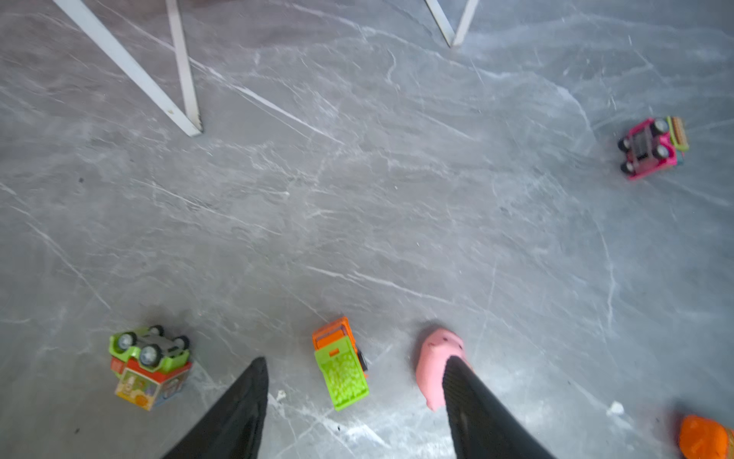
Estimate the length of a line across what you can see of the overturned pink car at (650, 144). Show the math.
Actual size: about 4.4 cm
Edge pixels: (642, 121), (660, 169)
Apparent size = sqrt((660 - 642)^2 + (169 - 121)^2) = 51 px
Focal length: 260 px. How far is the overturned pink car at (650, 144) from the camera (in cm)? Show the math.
Depth = focal length * actual size / apparent size = 260 * 4.4 / 51 = 22.4 cm
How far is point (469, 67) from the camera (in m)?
0.271
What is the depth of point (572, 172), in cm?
23.8
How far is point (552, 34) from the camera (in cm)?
28.1
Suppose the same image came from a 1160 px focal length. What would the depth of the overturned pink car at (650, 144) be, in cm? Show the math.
Depth = focal length * actual size / apparent size = 1160 * 4.4 / 51 = 100.1 cm
